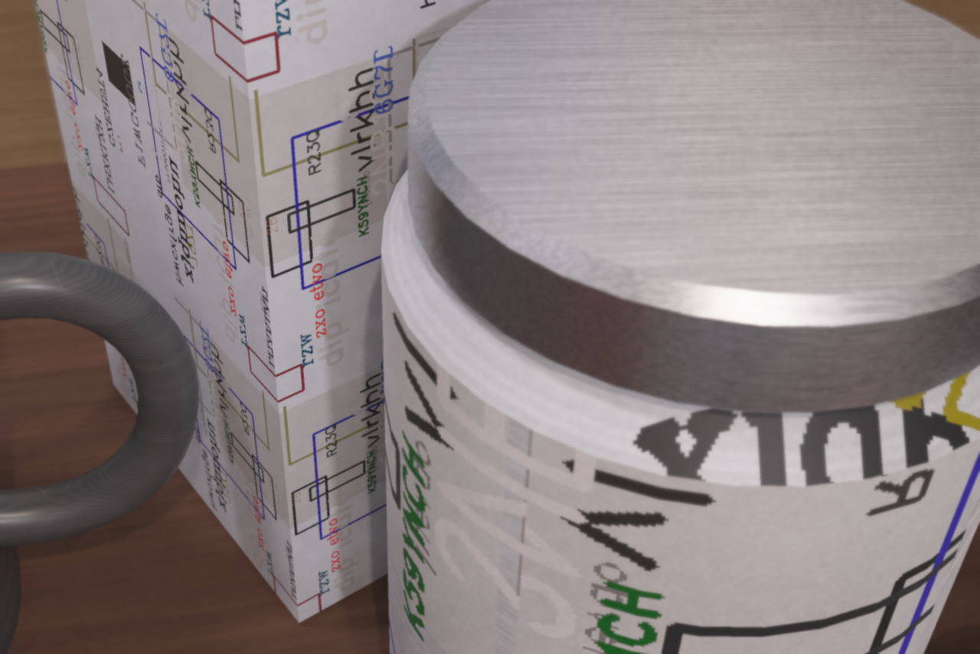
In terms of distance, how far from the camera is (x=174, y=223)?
0.21 m

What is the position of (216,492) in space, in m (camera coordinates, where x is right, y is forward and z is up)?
(-0.052, 0.247, -0.031)

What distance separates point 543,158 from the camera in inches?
5.30

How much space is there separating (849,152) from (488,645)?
0.07 metres

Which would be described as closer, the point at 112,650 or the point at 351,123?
the point at 351,123

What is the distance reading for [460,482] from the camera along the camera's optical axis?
147mm

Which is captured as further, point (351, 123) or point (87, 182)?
point (87, 182)

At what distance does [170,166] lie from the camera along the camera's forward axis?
19.9 cm

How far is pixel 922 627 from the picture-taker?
0.531 ft

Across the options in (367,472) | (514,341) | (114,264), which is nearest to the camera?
(514,341)

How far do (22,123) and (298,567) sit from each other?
1.80m

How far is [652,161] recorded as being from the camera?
13.5 cm

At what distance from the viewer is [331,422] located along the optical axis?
21.0 centimetres

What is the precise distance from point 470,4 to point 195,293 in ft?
0.22

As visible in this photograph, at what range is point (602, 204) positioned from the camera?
5.07 inches

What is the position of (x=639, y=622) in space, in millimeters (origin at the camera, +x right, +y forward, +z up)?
(16, 144, -33)

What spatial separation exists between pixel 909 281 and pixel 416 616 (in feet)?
0.28

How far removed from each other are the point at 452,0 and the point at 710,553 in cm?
8.4

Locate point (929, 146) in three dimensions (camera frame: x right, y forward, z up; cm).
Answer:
(4.7, 13.9, 1.9)

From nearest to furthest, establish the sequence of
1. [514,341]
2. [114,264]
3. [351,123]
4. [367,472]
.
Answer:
[514,341] → [351,123] → [367,472] → [114,264]

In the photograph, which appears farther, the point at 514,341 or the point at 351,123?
the point at 351,123

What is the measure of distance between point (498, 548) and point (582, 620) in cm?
1.2

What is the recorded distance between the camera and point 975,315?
0.12 meters
